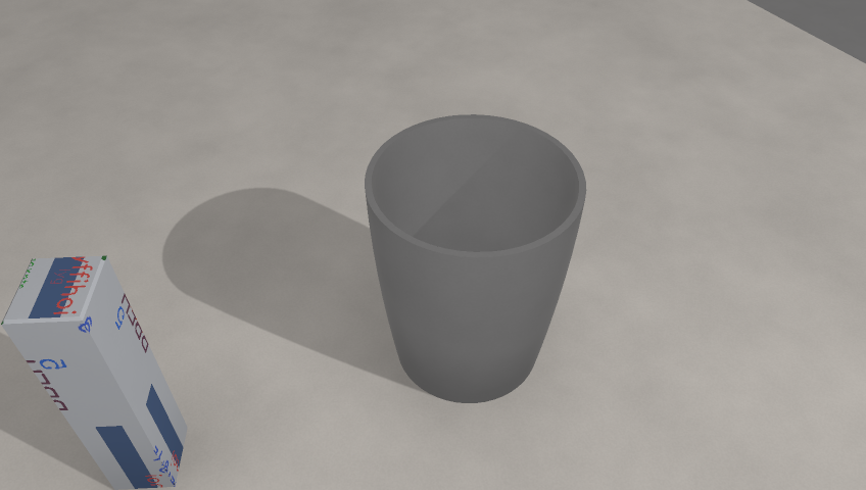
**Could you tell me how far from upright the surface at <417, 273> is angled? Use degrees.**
2

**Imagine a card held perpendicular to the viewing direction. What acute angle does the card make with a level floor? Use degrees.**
45

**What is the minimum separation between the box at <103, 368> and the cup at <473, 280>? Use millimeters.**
78

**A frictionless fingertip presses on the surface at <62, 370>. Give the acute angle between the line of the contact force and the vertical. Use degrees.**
90

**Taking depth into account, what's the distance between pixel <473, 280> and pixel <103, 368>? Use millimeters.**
109

